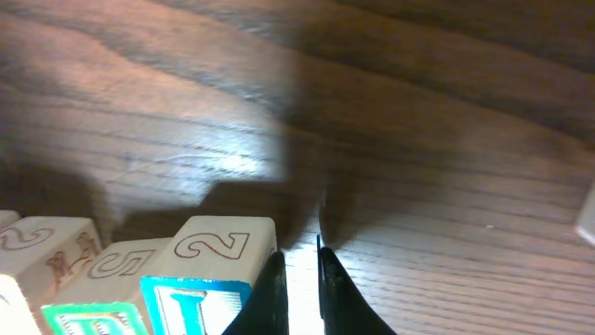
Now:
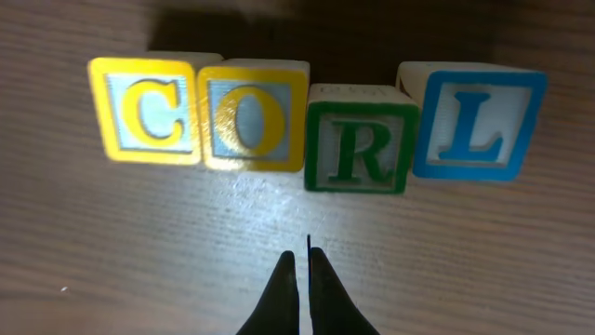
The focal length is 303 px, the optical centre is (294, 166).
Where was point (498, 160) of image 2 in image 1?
out of view
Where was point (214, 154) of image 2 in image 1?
out of view
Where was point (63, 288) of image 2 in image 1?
out of view
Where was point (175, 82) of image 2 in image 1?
out of view
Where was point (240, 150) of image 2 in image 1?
out of view
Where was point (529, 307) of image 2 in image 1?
out of view
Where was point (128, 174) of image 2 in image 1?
out of view
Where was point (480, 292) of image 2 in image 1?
out of view
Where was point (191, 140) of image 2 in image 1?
out of view
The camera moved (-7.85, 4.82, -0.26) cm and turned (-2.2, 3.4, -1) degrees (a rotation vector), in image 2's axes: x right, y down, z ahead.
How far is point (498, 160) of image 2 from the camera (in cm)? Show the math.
Match in image 1: out of view, so can't triangulate
Depth ~ 8.4 cm
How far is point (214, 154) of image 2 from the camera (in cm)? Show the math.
Match in image 1: out of view, so can't triangulate
Depth ~ 8.8 cm
